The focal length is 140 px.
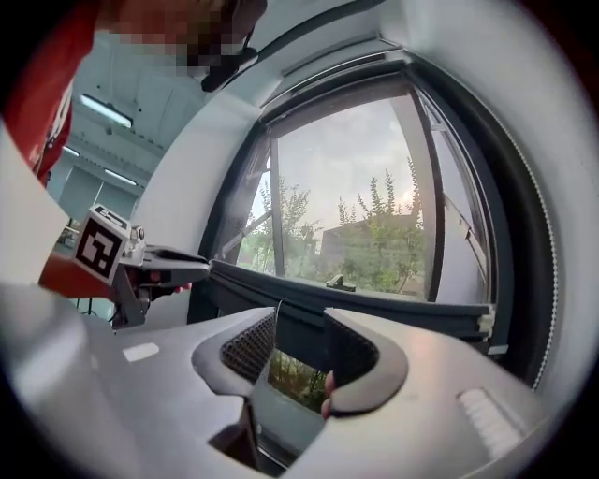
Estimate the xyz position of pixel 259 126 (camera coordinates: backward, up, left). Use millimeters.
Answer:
(-606, 577, 189)

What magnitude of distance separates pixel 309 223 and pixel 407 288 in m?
0.465

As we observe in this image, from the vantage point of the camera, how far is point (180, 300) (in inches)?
15.14

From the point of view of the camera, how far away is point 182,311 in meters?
0.387

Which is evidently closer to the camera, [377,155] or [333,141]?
[377,155]

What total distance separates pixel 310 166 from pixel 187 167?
0.490 meters

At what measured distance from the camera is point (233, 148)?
526 millimetres

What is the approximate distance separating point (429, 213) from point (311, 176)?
48.0cm

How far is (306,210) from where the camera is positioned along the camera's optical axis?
0.635 m

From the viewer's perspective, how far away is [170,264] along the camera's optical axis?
15.6cm

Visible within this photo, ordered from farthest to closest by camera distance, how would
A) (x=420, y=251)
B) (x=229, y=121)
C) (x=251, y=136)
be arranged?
(x=251, y=136), (x=229, y=121), (x=420, y=251)

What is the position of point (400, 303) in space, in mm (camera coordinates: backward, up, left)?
(-141, -77, -124)

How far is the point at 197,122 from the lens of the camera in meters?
0.386

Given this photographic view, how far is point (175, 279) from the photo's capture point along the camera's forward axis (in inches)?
6.21

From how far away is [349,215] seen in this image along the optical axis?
1.744ft

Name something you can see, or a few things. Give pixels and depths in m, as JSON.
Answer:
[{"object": "small knob", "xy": [340, 280], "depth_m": 0.546}, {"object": "bar", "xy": [401, 304], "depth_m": 0.140}]

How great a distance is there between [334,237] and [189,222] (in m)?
0.547

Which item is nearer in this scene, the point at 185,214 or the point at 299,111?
the point at 185,214
